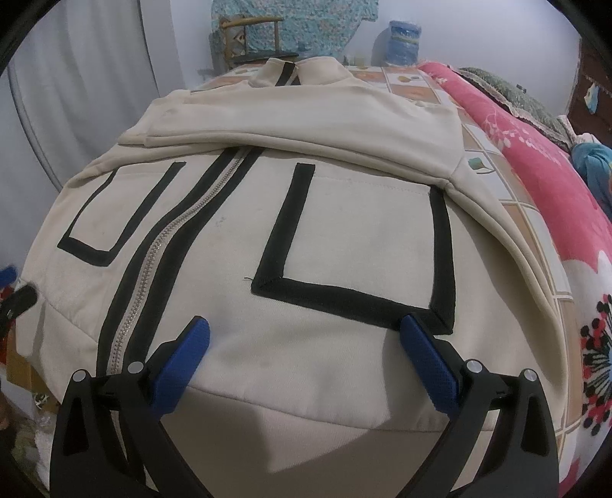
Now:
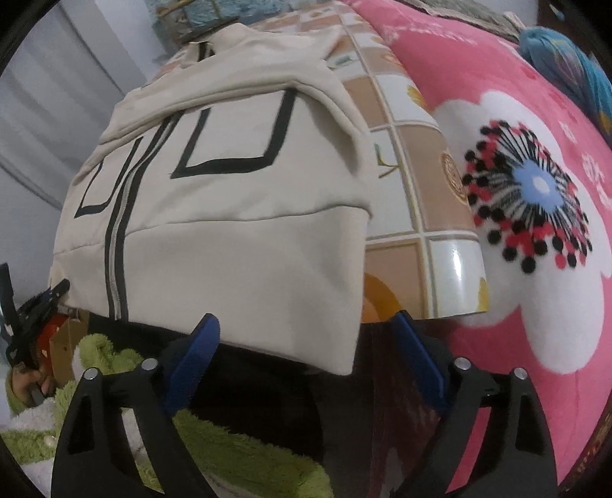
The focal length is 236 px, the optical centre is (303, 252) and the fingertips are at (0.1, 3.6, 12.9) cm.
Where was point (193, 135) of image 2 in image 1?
[286, 206]
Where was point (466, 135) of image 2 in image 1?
[586, 307]
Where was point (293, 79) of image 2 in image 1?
[446, 177]
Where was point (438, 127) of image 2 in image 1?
[570, 295]
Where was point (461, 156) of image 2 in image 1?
[579, 331]
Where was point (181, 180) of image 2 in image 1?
[275, 307]
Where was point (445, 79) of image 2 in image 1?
[570, 227]
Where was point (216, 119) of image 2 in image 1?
[326, 193]
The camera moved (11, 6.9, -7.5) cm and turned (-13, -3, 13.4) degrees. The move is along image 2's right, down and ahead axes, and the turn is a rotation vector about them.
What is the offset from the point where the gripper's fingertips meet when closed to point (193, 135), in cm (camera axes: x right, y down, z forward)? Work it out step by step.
Same point in image 1: (286, 206)
Lens distortion: too large to triangulate
Depth by eye ≈ 22.2 cm
Right of the camera ≈ -12.4 cm
Down from the camera ≈ -13.2 cm
From the fingertips = (right, down, depth) - fingertips = (-12.4, -13.2, 22.2) - (0.1, 3.6, 12.9) = (-12.5, -16.8, 9.3) cm
Between the fingers? no
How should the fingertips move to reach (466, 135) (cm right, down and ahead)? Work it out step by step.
Same point in image 1: (586, 307)
Lens distortion: too large to triangulate
Depth by eye ≈ 14.0 cm
Right of the camera ≈ 13.4 cm
Down from the camera ≈ -9.6 cm
From the fingertips = (right, down, depth) - fingertips = (13.4, -9.6, 14.0) - (0.1, 3.6, 12.9) = (13.3, -13.2, 1.1) cm
Between the fingers? no
